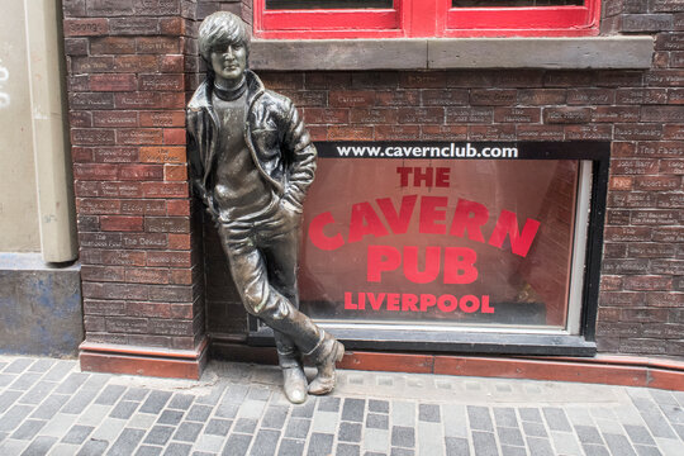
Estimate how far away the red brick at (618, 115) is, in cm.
386.4
